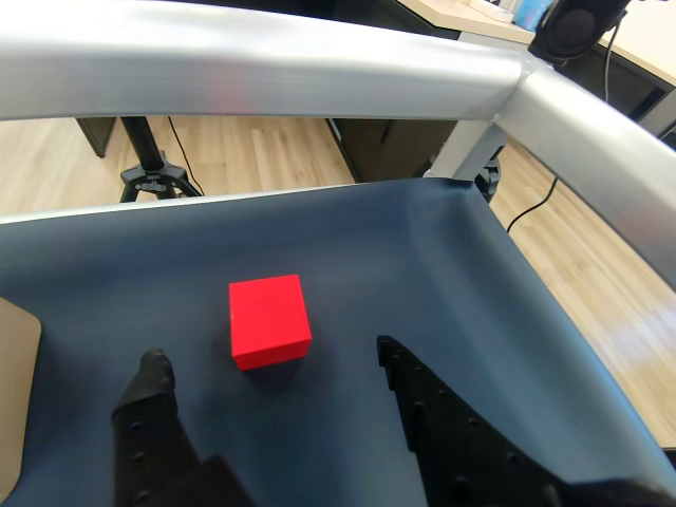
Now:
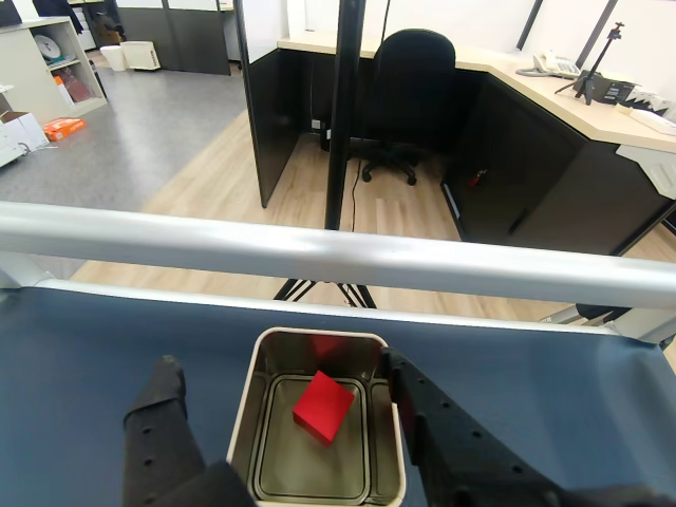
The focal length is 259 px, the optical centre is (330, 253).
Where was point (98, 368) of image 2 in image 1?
out of view
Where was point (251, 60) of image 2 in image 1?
out of view
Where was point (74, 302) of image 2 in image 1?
out of view
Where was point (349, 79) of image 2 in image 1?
out of view
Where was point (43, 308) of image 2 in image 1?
out of view
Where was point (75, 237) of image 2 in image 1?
out of view
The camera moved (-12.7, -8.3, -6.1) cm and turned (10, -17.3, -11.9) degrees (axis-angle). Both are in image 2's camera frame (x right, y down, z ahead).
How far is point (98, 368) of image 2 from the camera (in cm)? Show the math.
Same point in image 1: out of view, so can't triangulate
Depth by eye ~ 21.7 cm
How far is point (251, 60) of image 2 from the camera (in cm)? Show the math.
Same point in image 1: out of view, so can't triangulate
Depth by eye ~ 92.2 cm
